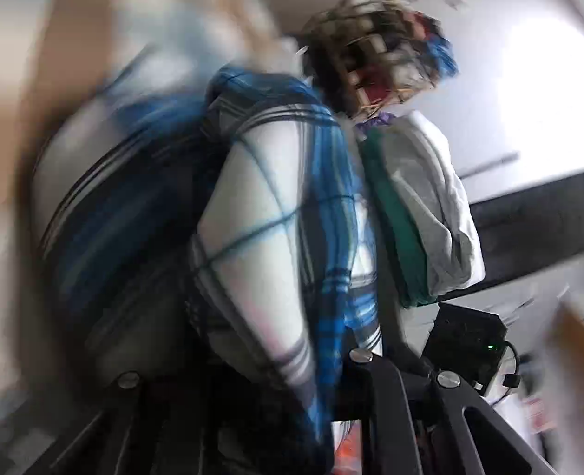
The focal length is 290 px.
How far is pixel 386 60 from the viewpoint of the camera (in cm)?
101.2

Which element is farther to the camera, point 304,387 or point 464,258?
point 464,258

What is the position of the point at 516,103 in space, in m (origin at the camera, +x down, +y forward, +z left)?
(-0.709, 1.050, -1.200)

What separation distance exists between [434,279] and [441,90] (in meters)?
1.339

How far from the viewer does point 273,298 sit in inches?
2.74

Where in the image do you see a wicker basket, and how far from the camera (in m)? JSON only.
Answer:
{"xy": [372, 54], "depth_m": 1.033}

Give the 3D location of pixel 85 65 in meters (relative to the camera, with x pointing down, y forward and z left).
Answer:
(-0.098, 0.110, 0.118)

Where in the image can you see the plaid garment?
[271, 212]

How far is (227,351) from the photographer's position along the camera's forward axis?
0.245 feet

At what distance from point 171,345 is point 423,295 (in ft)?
1.217

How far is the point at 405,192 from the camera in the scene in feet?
1.196

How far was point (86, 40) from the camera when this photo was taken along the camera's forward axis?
10.9 cm

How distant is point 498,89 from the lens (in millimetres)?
1077

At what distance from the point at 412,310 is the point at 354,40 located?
1.173 m

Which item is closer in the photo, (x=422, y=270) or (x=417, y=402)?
(x=417, y=402)

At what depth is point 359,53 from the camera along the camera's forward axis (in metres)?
1.066

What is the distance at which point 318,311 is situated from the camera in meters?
0.080
